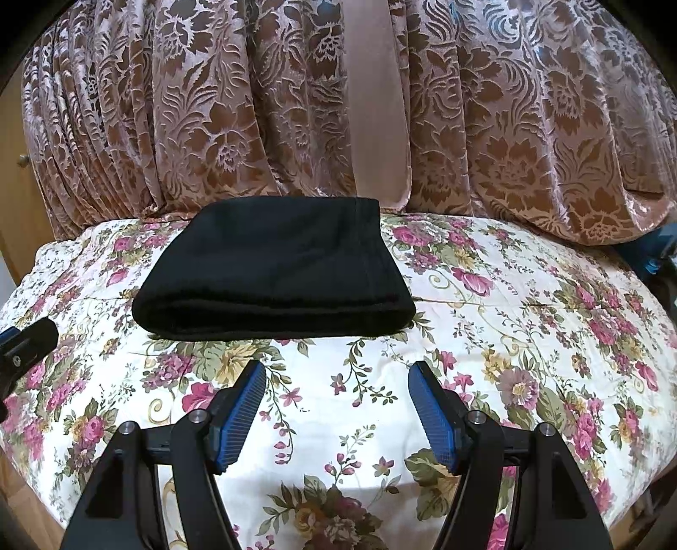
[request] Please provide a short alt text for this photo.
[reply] An open two-fingered gripper faces a folded black cloth on a floral-patterned cover in front of a patterned curtain.
[request] Which would the camera see as farther away: the brown-and-pink floral curtain located at (296, 106) or the flower-print bed cover located at (529, 339)? Reply in plain English.
[reply] Given the brown-and-pink floral curtain located at (296, 106) and the flower-print bed cover located at (529, 339), the farther one from the lens is the brown-and-pink floral curtain.
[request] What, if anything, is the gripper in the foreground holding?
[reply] Nothing; its fingers are open.
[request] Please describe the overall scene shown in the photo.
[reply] A folded black cloth lies on a surface covered with a white, floral-patterned fabric. Behind it hangs a shiny brownish-pink curtain with a leaf and flower design. Black gripper fingers with blue ridged pads extend into the foreground.
[request] Where along the depth axis is pixel (359, 308), counting from the camera? Reply in plain English.
[reply] Measured from the camera, pixel (359, 308) is 23.1 centimeters away.
[request] how far pixel (353, 70) from the flower-print bed cover located at (529, 339)
Reply in plain English.
[reply] From pixel (353, 70) to the flower-print bed cover located at (529, 339) it is 47.5 centimeters.
[request] Does pixel (408, 398) sit beyond the 40 centimeters mark from the camera?
[reply] No.
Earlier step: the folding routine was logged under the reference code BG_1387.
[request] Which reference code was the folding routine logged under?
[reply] The folding routine was logged under the reference code BG_1387.
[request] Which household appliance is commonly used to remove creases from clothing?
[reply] An iron.
